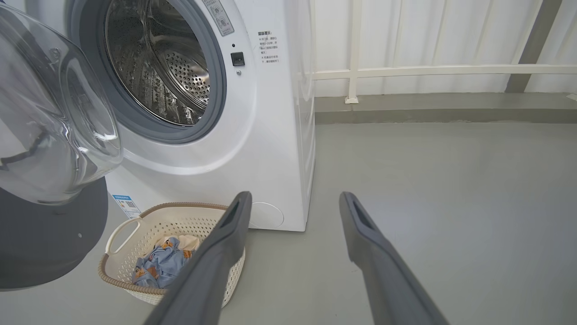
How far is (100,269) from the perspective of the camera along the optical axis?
43.4 cm

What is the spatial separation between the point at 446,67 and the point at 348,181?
79.0 cm

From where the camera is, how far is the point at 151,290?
38.4cm

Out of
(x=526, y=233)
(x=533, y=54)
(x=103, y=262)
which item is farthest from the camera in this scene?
(x=533, y=54)

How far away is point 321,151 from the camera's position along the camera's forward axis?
96.5cm

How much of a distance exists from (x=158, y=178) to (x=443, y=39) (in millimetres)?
1294

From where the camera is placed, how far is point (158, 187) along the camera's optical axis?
587 mm

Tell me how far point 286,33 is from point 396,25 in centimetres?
95.2

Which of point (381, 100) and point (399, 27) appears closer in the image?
point (399, 27)

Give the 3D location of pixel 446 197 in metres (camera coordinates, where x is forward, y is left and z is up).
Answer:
(0.670, -0.482, -0.113)

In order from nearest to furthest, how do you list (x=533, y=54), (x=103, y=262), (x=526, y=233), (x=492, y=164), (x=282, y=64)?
(x=282, y=64), (x=103, y=262), (x=526, y=233), (x=492, y=164), (x=533, y=54)

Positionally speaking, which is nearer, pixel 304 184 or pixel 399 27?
pixel 304 184

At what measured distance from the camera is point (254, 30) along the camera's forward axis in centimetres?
33.9

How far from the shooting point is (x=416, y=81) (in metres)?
1.206

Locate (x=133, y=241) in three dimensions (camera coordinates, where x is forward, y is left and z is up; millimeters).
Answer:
(524, 367, -193)

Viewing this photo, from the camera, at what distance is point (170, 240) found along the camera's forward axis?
0.558 meters

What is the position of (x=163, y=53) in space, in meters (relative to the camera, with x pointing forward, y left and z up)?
(0.698, 0.390, 0.338)

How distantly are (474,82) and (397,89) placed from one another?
15.24 inches

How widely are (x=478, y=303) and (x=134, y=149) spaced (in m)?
0.827

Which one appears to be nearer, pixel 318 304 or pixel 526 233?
pixel 318 304

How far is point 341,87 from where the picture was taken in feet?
4.018

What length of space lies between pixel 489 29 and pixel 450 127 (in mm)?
458

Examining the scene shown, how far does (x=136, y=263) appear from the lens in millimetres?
513
